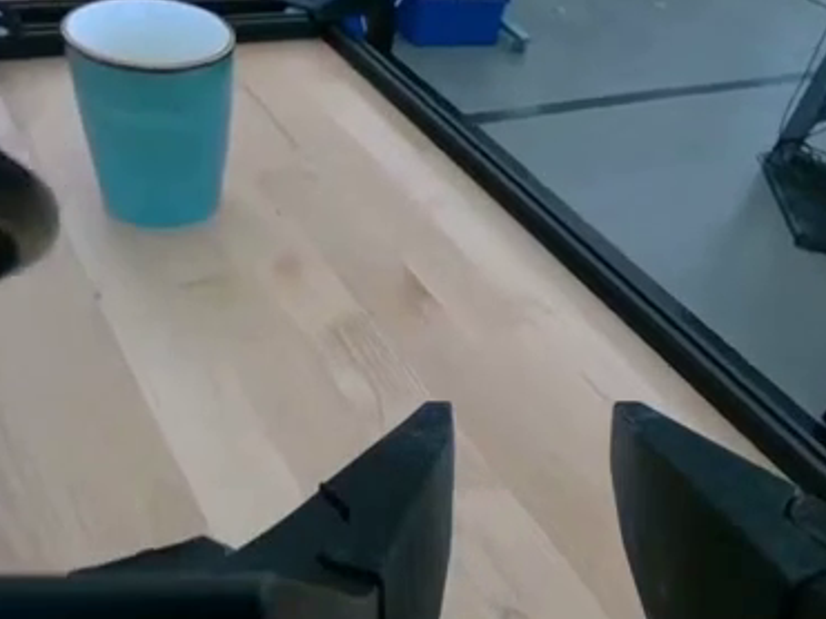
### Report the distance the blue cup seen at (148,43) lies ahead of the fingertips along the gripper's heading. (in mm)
330 mm.

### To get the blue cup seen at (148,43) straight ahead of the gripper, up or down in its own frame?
Up.

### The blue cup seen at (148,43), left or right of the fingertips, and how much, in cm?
18.5 cm to the left.

